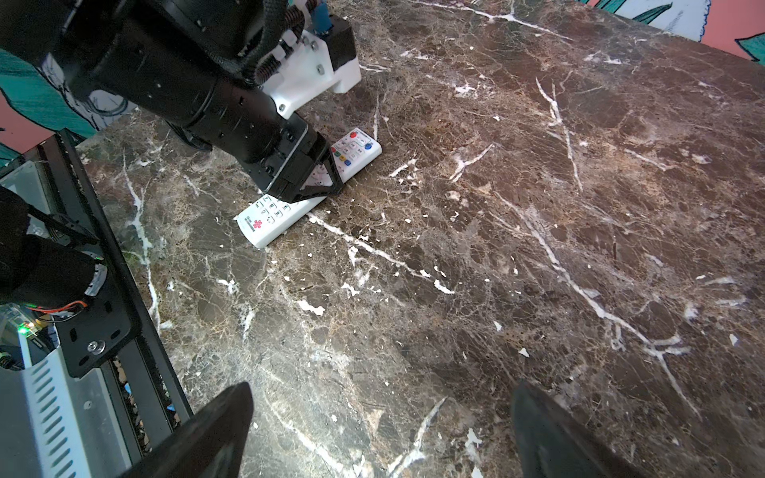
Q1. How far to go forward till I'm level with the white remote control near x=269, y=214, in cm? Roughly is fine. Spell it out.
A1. Twenty-three centimetres.

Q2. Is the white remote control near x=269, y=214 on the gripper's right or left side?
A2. Left.

